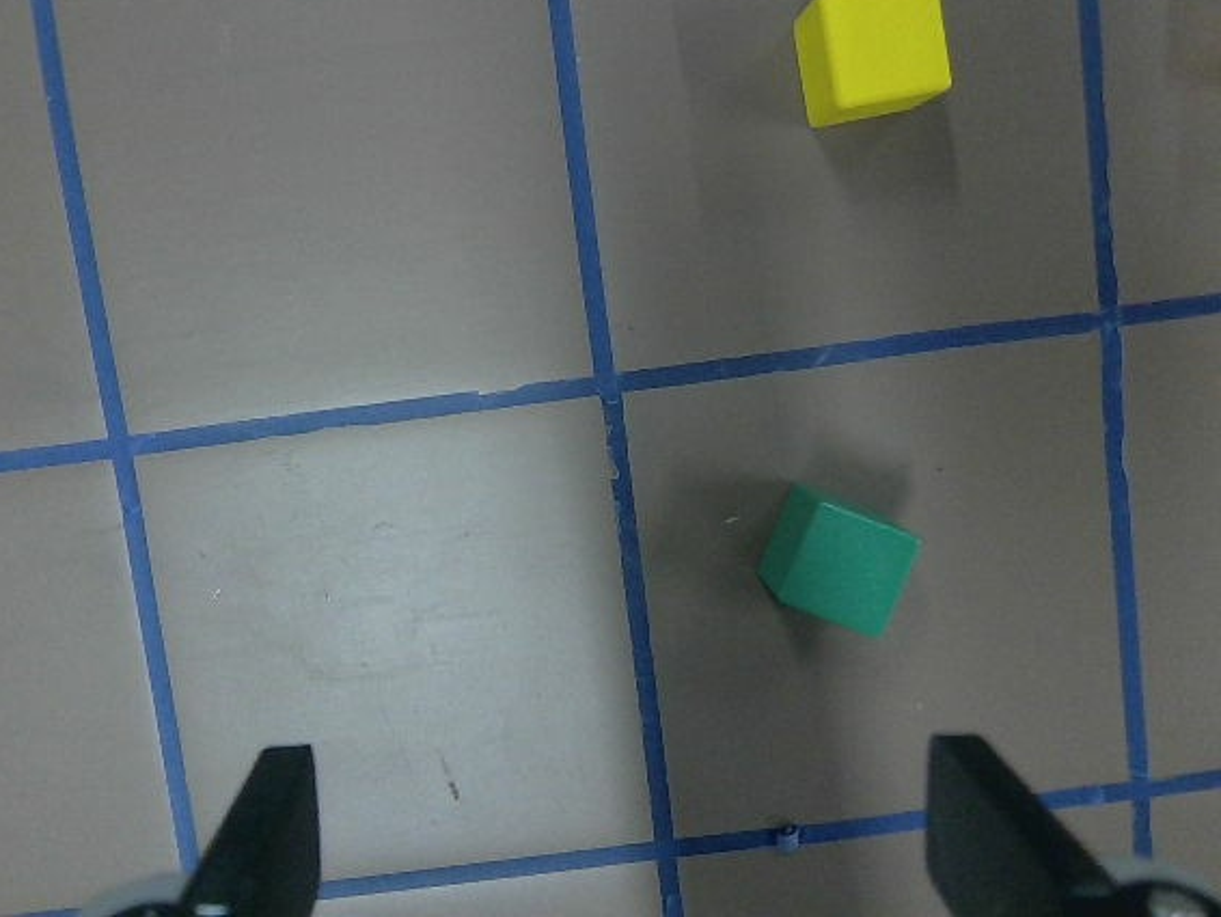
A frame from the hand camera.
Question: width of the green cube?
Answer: approx. 2.5 inches

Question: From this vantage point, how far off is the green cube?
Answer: approx. 17.7 inches

